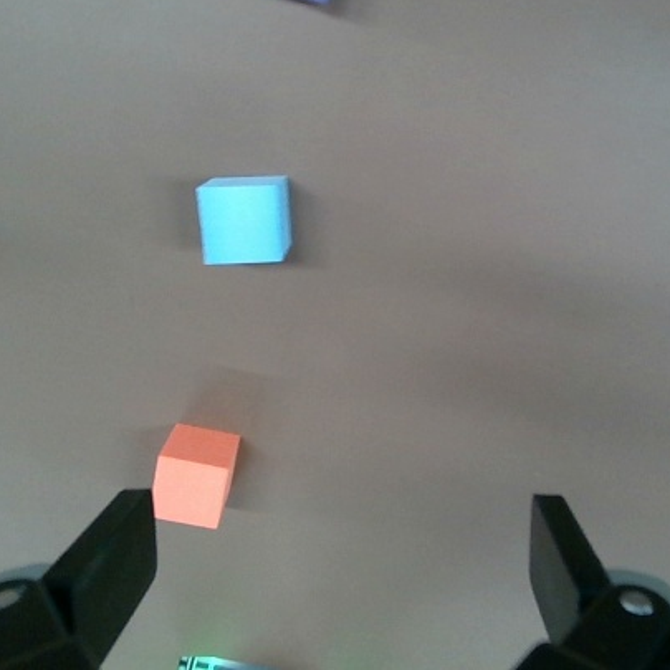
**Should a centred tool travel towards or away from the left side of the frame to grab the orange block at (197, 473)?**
Towards

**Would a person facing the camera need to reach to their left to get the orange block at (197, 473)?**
No

